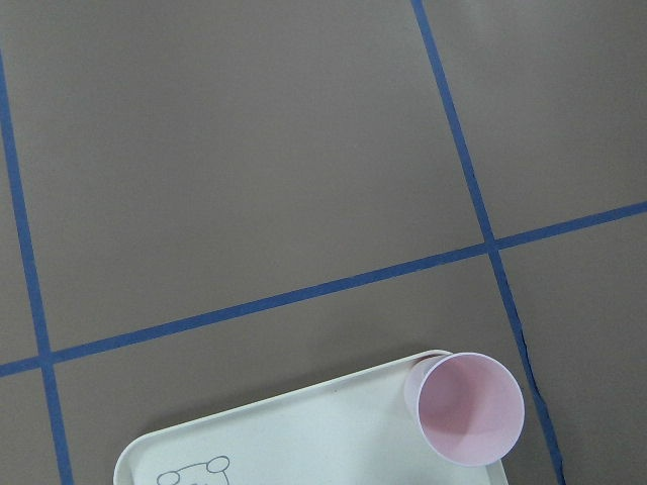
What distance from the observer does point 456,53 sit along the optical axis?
0.46m

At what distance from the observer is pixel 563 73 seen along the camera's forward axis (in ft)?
1.51

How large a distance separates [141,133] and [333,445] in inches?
12.69

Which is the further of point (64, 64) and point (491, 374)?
point (64, 64)

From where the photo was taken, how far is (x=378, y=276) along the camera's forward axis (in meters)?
0.42

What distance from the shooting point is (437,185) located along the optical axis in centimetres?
43.6

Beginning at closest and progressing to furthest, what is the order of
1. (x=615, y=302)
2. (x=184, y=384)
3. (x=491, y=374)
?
(x=491, y=374) < (x=184, y=384) < (x=615, y=302)

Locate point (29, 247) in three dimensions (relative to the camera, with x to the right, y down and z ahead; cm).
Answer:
(-25.5, 0.1, 40.6)

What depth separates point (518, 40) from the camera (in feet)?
1.52

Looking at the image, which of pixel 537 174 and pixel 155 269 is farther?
pixel 537 174

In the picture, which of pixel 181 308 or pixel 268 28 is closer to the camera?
pixel 181 308

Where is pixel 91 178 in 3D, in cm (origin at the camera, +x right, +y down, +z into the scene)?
(-20.7, -6.0, 41.8)

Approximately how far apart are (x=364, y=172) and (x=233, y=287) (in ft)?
0.52

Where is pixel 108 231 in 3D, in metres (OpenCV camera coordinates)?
(-0.189, -0.012, 0.412)

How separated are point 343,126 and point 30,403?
360mm

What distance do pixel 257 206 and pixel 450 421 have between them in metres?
0.25

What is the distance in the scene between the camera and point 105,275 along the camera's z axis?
0.41 metres

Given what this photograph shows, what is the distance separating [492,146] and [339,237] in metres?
0.17

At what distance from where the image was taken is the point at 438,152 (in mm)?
441

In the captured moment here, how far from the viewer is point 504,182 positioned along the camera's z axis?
1.444ft

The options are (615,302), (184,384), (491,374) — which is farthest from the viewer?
(615,302)

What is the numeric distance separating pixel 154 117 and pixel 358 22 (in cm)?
21.5

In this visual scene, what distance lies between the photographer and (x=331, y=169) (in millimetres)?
432
